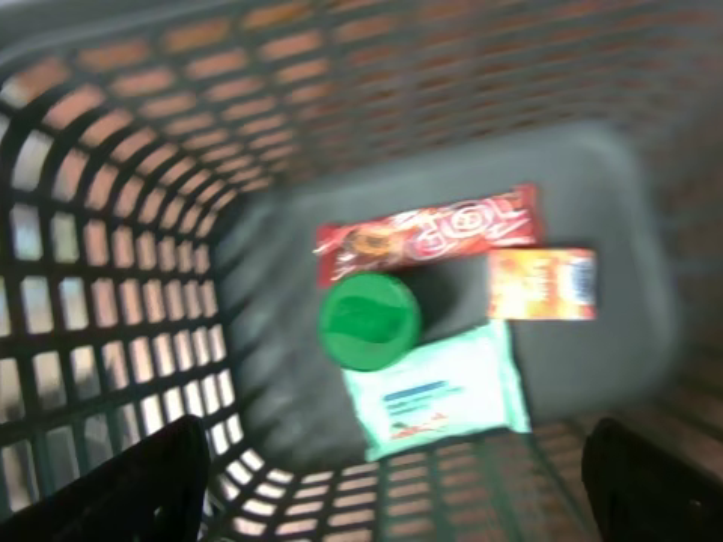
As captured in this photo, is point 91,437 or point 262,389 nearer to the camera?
point 91,437

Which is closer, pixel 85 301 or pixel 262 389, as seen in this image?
pixel 85 301

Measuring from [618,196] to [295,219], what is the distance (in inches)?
10.46

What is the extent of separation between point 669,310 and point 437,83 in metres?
0.260

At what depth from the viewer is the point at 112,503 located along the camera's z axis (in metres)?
0.070

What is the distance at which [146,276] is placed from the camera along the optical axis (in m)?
0.320

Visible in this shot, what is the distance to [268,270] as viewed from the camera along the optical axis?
41.2cm

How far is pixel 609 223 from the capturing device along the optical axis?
38.5 cm

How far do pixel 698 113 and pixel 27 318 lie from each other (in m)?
0.399

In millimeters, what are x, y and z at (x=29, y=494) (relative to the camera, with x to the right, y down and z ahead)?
(-139, 94, 213)

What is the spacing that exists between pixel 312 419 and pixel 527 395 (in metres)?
0.174

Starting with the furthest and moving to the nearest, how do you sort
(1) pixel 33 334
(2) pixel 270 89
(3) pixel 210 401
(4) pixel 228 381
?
(4) pixel 228 381, (3) pixel 210 401, (2) pixel 270 89, (1) pixel 33 334

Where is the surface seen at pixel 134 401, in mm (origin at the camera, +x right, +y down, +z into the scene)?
(-130, 75, 288)

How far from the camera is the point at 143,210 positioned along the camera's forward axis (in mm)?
317

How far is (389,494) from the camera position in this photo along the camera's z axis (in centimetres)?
32.2

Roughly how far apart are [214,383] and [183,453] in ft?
0.961

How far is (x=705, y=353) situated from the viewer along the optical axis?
0.343 m

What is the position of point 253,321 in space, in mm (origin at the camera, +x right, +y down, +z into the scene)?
(-88, 42, 411)

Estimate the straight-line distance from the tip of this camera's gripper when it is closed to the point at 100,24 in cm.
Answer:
20.0

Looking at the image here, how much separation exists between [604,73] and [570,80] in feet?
0.076

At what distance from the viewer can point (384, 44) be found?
0.240 m

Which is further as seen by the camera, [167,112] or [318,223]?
[318,223]

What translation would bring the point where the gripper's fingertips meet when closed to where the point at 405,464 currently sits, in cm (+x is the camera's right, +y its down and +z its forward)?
(2.8, 11.0, 26.6)

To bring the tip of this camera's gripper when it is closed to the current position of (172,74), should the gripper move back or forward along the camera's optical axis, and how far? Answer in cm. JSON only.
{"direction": "forward", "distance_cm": 14.1}

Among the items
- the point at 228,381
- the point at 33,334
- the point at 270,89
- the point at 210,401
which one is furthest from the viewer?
the point at 228,381

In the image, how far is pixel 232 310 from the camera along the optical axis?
16.11 inches

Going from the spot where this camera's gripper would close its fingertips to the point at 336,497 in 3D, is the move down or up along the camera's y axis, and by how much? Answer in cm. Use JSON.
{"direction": "down", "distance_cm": 12.2}
